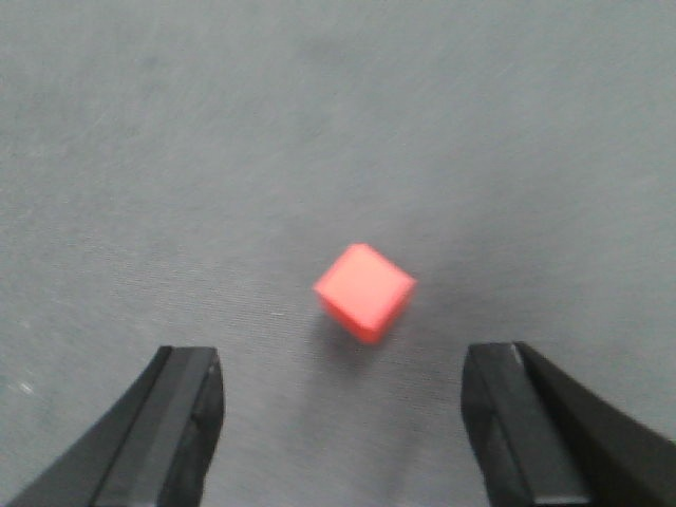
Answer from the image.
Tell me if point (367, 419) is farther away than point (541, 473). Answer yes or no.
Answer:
Yes.
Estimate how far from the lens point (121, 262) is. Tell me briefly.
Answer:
Close to 30.5 cm.
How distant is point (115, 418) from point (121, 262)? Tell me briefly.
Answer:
Roughly 23.2 cm.
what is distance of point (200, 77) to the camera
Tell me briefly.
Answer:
Close to 35.6 cm.
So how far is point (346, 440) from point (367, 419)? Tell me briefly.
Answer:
roughly 1.4 cm
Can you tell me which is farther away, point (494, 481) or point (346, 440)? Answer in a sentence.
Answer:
Point (346, 440) is deeper.
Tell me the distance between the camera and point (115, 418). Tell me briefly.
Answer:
Estimated at 9.1 cm.
